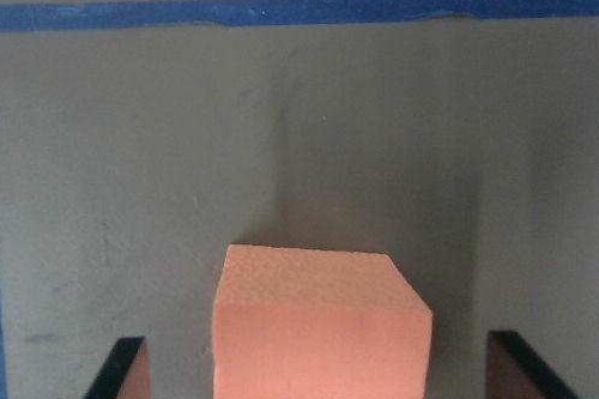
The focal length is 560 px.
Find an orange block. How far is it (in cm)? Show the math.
Pixel: (324, 331)
Edges: (213, 339), (429, 339)
Span in pixels = 429 − 213 = 216 px
Physical span ≈ 5.8 cm
Depth = focal length × physical span ÷ span in pixels = 560 × 5.8 ÷ 216 = 15.0 cm
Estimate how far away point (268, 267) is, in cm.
18.1
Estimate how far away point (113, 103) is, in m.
0.201
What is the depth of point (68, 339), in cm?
20.9
